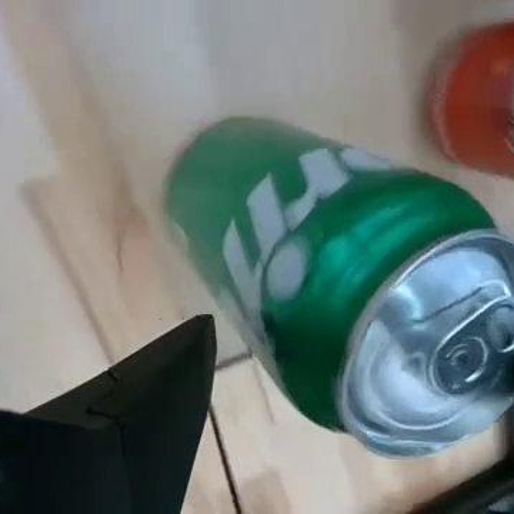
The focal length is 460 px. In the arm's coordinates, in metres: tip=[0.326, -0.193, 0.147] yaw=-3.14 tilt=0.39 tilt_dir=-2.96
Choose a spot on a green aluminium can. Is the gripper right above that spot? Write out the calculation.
Green aluminium can: at (321, 309)
Where the gripper would land: (368, 337)
Error right in the image ≈ -0.018 m
Error up in the image ≈ 0.016 m
Image right, in the arm's axes = (cos(yaw), sin(yaw)) = (cos(-3.14), sin(-3.14)) = (-1.000, -0.002)
Image up, in the arm's axes = (-sin(yaw), cos(yaw)) = (0.002, -1.000)
Move = error right × image right + error up × image up = -0.018 × (-1.000, -0.002) + 0.016 × (0.002, -1.000) = (0.018, -0.016) m
New position = tip + move = (0.326, -0.193) + (0.018, -0.016) = (0.344, -0.209) m
Distance to move = √(0.018² + (-0.016)²) = 0.024 m
Lined up (within 0.02 m)? 0.024 ≥ 0.02, so no
